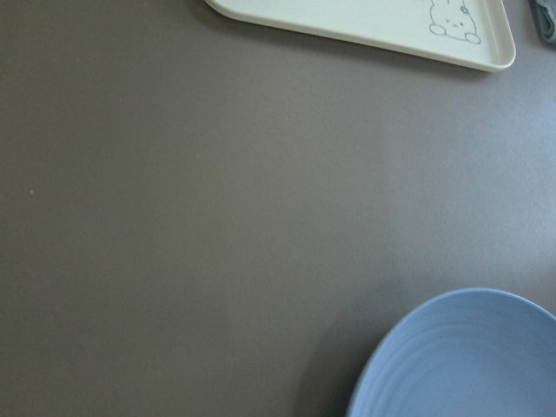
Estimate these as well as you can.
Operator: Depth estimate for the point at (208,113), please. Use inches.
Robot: around 11.7 in
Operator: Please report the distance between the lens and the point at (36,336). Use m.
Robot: around 0.222 m
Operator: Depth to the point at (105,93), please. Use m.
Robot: around 0.277 m
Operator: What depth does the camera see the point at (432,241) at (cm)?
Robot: around 32.1 cm
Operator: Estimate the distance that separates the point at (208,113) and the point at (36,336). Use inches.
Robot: around 7.1 in
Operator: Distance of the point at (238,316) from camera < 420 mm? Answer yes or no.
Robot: yes
